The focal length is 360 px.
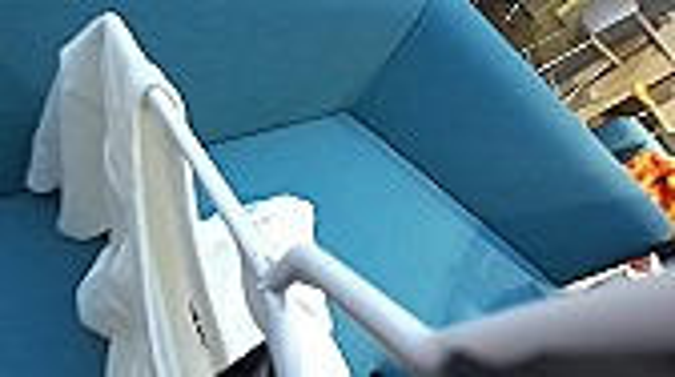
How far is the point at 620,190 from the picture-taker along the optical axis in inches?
35.31

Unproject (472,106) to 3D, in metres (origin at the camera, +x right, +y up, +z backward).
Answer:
(0.324, 0.215, -0.835)

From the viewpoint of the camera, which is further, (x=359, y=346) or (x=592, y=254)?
(x=592, y=254)

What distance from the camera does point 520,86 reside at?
79.8 centimetres

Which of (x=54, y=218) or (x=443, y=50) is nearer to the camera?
(x=54, y=218)

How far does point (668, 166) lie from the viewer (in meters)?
1.510

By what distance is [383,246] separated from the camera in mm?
740

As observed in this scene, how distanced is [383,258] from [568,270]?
2.328 ft

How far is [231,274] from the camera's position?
479mm

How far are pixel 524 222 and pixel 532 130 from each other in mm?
290

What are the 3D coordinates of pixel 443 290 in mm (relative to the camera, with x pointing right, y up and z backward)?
(243, -202, -785)

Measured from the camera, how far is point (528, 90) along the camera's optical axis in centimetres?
80.3

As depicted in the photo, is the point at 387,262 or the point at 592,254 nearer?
the point at 387,262

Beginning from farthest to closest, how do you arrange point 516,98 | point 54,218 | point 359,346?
point 516,98 > point 359,346 > point 54,218

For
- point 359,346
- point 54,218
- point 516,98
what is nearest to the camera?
point 54,218

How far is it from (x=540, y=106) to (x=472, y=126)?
15.0 cm

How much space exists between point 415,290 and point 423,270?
2.40 inches

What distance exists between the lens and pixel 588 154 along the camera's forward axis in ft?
2.820

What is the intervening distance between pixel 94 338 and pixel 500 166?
0.890 metres

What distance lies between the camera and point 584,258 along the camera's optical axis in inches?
40.70

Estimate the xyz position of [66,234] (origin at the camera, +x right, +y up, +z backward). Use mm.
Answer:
(-301, -41, -405)

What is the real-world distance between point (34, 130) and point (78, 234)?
0.120 m

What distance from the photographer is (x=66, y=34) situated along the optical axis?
1.012 ft
